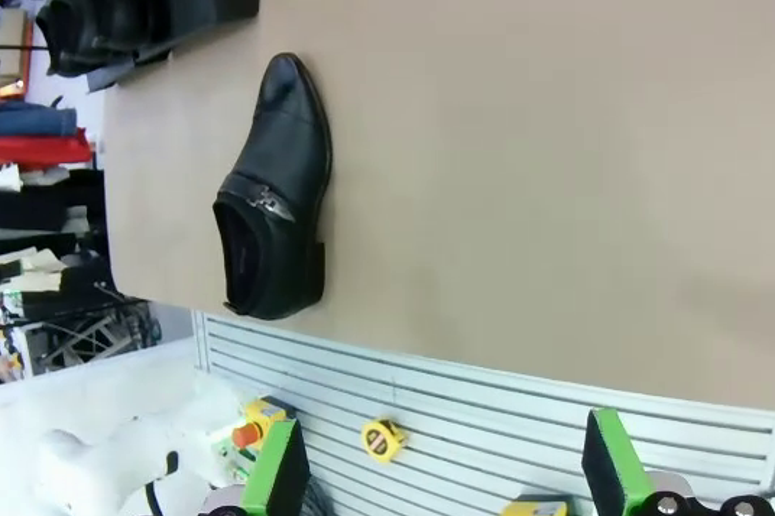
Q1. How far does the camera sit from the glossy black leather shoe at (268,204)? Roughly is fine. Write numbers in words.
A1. Forty-eight centimetres.

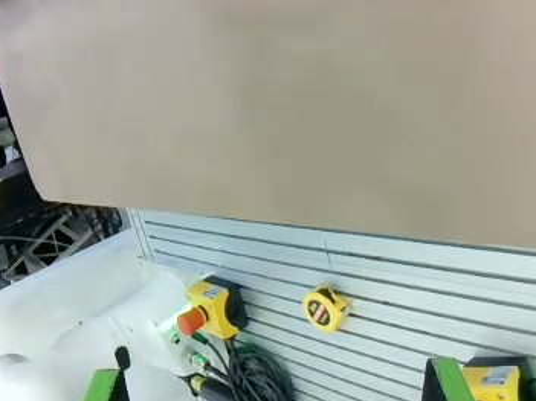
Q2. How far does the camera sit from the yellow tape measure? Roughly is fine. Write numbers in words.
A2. Seventy-one centimetres.

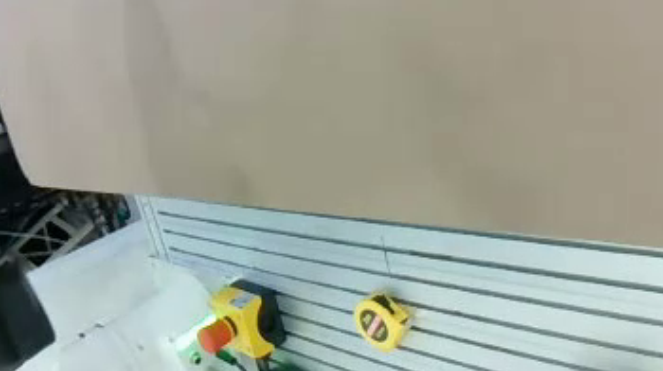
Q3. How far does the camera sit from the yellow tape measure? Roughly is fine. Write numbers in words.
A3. Seventy centimetres.

